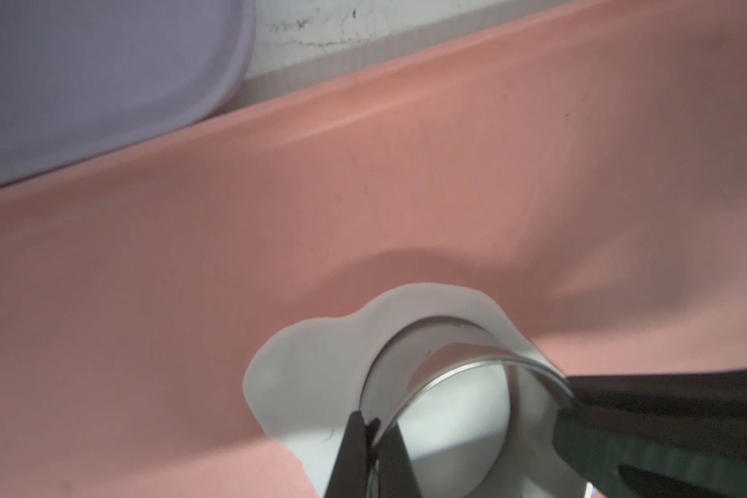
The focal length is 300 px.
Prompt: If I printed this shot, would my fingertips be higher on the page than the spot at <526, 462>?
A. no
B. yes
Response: B.

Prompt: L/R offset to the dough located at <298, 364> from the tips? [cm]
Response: Left by 1.9 cm

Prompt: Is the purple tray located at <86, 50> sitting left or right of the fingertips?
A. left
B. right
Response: A.

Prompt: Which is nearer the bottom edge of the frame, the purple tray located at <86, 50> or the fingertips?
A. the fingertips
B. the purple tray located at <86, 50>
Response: A.

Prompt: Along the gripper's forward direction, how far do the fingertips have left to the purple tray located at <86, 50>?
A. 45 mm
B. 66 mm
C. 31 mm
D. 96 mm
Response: A.

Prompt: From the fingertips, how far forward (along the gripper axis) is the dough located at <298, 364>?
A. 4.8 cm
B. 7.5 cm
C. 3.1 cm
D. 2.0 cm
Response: D.

